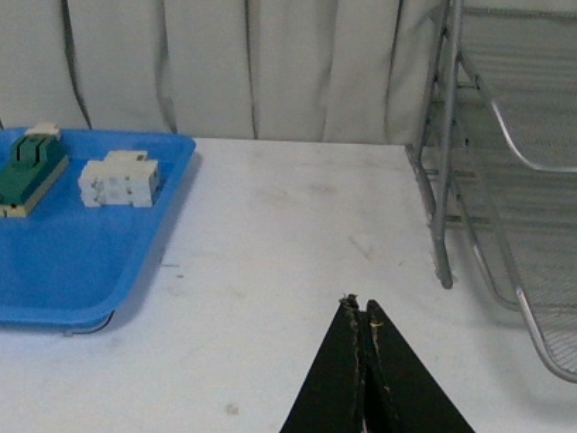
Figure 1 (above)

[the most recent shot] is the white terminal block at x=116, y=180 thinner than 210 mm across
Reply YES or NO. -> YES
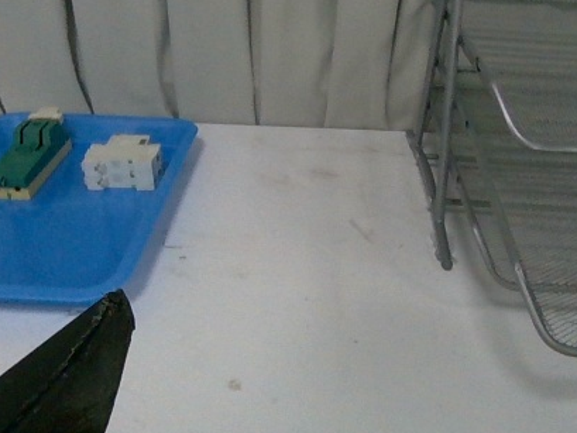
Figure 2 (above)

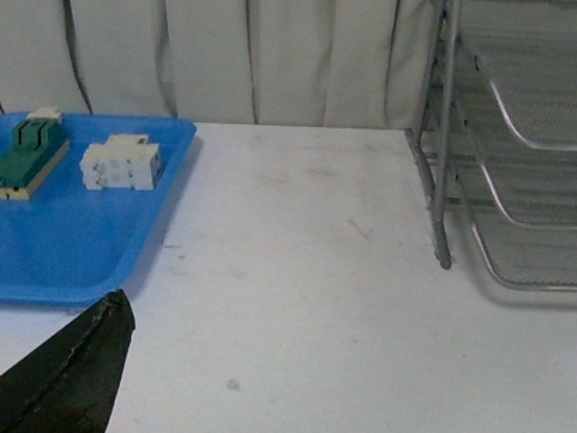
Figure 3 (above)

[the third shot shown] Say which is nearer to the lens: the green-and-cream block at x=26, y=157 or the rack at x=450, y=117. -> The rack is nearer the lens.
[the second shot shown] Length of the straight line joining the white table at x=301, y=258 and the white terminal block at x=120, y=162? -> Estimated: 228 mm.
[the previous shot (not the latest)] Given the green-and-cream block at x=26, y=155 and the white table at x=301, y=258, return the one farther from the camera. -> The green-and-cream block is the farther one.
